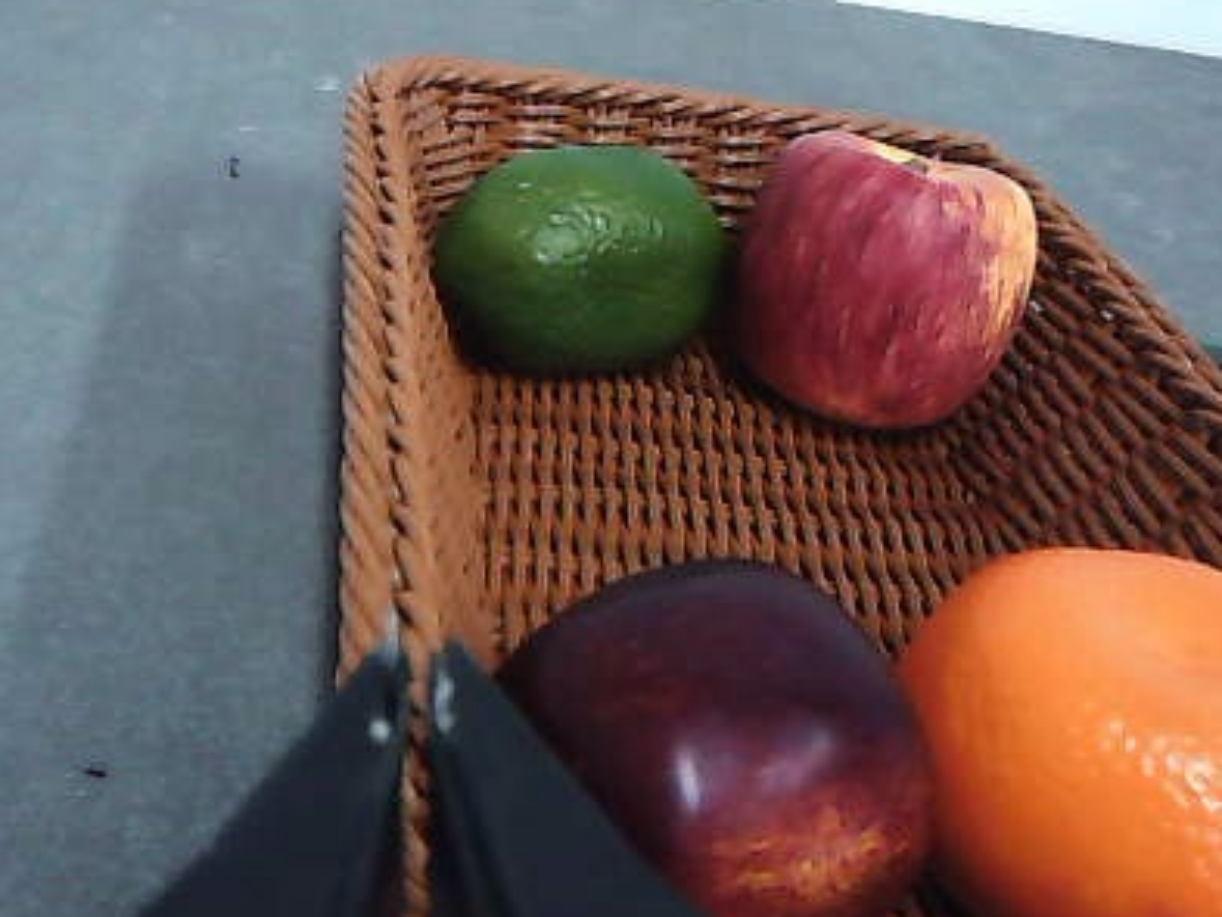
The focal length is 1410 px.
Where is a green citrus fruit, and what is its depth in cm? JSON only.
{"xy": [576, 259], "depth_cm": 33.8}
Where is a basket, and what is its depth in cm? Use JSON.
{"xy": [384, 452], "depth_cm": 24.1}
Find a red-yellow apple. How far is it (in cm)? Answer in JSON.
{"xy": [884, 275], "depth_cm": 33.3}
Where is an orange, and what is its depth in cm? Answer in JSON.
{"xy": [1152, 769], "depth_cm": 20.8}
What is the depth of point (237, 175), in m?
0.466
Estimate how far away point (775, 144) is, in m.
0.411
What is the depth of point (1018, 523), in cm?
34.1
